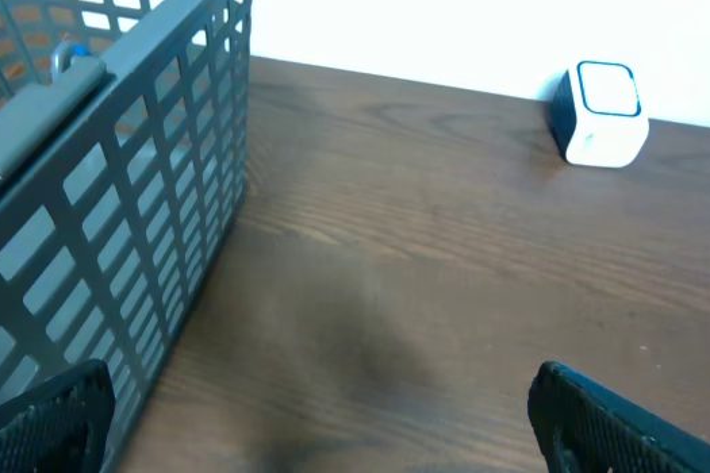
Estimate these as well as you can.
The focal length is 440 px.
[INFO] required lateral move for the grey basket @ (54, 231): left
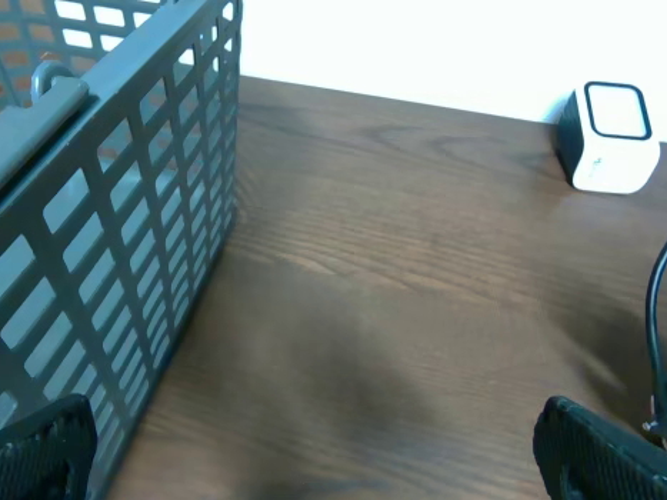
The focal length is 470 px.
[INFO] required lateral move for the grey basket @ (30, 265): left
